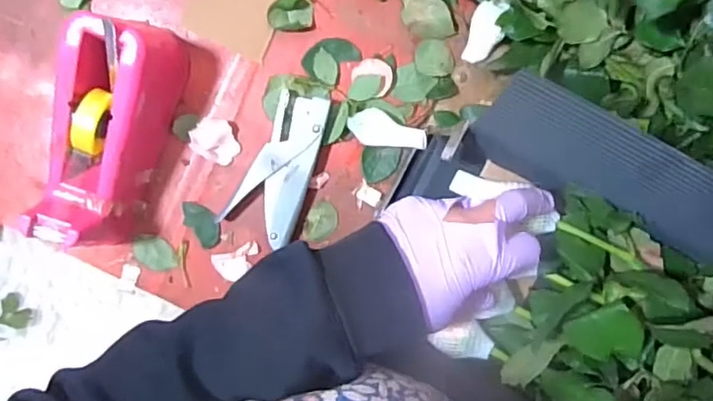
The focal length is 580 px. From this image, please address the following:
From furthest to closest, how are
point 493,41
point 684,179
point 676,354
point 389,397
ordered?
1. point 493,41
2. point 676,354
3. point 684,179
4. point 389,397

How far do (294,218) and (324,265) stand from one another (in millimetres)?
221

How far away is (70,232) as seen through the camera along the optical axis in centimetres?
46.9

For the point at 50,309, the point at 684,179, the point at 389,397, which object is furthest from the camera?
the point at 50,309

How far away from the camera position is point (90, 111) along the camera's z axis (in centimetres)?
46.9

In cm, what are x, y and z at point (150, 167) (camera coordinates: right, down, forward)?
(-19.3, -3.0, 54.4)

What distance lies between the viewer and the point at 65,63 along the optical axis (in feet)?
1.508

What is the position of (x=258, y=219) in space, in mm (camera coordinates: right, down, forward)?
(-99, 19, 583)

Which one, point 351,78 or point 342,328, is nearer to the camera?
point 342,328

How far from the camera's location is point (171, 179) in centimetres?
56.5

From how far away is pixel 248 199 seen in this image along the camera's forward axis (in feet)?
1.844

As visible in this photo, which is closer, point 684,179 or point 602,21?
point 684,179

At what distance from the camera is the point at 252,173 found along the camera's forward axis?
0.547 m

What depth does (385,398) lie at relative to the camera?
31.8cm

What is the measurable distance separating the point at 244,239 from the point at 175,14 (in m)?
0.224

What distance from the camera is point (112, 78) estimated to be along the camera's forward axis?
469 millimetres

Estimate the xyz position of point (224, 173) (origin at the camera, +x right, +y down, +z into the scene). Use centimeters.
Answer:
(-12.8, -2.6, 56.5)

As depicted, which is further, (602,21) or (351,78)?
(351,78)

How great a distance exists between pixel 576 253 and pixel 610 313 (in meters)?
0.054

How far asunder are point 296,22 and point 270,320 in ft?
1.036

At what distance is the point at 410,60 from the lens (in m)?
0.560

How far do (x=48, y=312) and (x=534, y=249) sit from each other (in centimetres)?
107.6

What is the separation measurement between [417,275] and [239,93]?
11.65 inches
